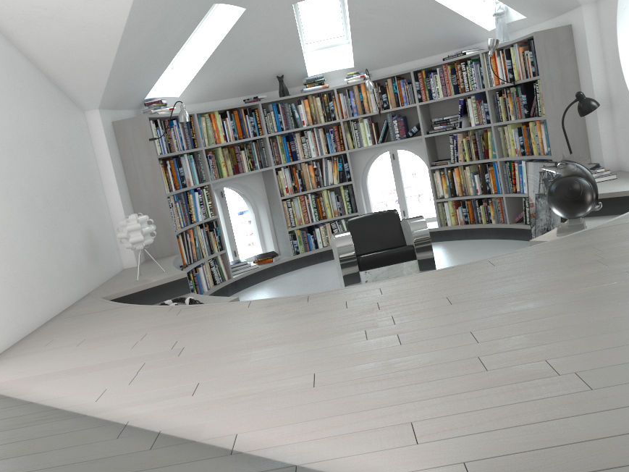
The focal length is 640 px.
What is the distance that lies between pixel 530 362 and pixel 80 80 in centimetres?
442

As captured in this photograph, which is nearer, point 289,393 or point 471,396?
point 471,396

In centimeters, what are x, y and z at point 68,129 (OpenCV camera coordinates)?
(-204, -89, 529)

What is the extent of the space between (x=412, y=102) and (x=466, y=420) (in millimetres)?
6062

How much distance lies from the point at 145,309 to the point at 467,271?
202 centimetres

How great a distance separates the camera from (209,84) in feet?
23.5

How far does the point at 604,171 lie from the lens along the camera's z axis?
5356 millimetres

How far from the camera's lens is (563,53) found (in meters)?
5.84

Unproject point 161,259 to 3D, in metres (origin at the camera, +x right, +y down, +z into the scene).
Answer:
(-1.45, 0.22, 6.07)

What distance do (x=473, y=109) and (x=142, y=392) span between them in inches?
217

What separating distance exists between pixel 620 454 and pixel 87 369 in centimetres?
236

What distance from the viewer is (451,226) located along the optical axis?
7572 millimetres

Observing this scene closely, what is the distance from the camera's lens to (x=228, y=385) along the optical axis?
247 centimetres

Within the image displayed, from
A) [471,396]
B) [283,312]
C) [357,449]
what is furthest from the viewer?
[283,312]

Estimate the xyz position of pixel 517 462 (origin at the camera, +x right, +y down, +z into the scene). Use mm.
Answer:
(491, 547, 1565)

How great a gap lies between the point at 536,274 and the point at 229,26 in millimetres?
4582

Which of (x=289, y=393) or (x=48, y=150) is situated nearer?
(x=289, y=393)

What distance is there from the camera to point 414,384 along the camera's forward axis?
2137 mm

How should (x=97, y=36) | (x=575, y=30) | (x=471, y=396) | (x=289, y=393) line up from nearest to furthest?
1. (x=471, y=396)
2. (x=289, y=393)
3. (x=97, y=36)
4. (x=575, y=30)

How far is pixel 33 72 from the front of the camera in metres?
4.84

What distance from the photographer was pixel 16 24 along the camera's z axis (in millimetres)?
4411

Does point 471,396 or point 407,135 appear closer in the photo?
point 471,396

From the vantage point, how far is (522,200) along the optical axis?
708cm
